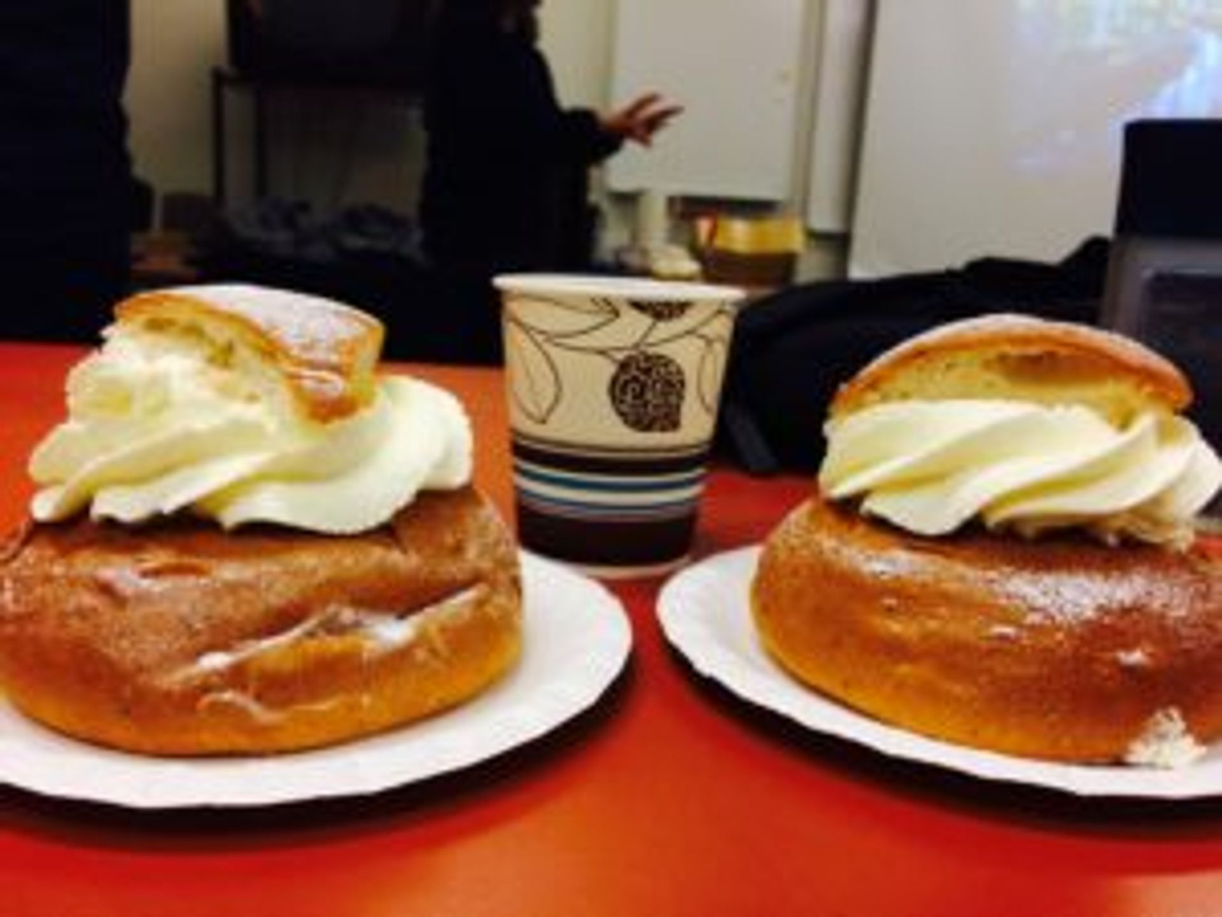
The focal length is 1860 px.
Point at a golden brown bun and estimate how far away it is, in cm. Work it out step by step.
Pixel: (1021, 368)
Opposite edges: (847, 383), (1184, 378)
Apparent size = √((1184 − 847)² + (383 − 378)²) = 337 px
True size ≈ 7.2 cm
Depth = focal length × true size / apparent size = 1860 × 7.2 / 337 = 39.7 cm
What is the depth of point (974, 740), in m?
0.358
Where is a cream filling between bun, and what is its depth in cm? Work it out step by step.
Pixel: (238, 444)
Opposite edges: (51, 433), (470, 458)
Apparent size = √((470 − 51)² + (458 − 433)²) = 420 px
True size ≈ 8.4 cm
Depth = focal length × true size / apparent size = 1860 × 8.4 / 420 = 37.2 cm
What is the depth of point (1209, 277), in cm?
50.3
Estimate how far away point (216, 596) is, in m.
0.349
